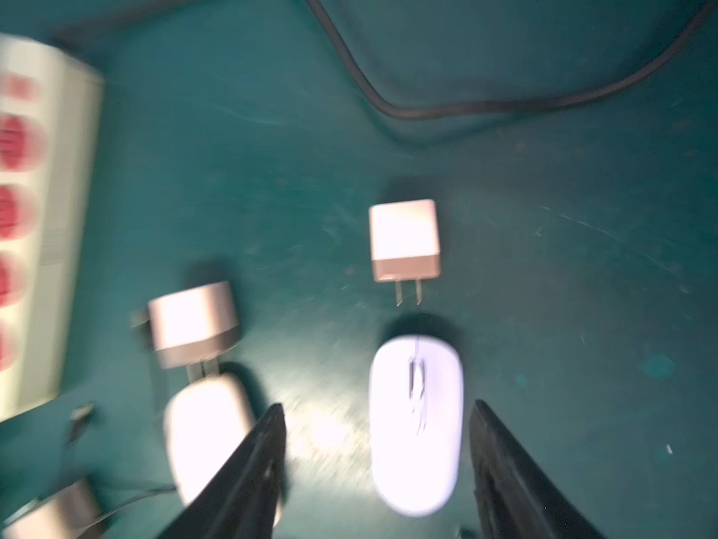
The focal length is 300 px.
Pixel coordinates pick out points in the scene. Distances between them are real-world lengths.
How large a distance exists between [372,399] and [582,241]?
171mm

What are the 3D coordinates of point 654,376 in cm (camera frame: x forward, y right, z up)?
(19.6, 19.7, -6.6)

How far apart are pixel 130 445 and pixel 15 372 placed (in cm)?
9.1

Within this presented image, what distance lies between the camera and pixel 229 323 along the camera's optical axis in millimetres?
219

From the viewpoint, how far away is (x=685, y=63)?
0.601 ft

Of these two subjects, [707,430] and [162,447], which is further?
[162,447]

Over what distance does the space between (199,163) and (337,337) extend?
16.1cm

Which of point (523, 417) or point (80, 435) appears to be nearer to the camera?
point (523, 417)

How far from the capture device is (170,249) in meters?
0.237

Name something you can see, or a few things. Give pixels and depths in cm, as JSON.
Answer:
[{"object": "lilac wireless mouse", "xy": [414, 423], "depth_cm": 18.9}, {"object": "pink charger", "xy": [404, 240], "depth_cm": 18.6}]

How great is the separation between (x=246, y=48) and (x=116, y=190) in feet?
0.471

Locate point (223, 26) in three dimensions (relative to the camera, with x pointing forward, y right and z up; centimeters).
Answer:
(22.3, -10.2, 17.0)

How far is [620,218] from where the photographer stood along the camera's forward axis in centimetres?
19.4

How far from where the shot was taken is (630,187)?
0.192 metres

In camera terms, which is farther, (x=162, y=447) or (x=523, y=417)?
(x=162, y=447)

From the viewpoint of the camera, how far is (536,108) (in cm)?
19.6

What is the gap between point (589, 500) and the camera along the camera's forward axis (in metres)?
0.206

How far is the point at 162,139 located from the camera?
0.766 feet
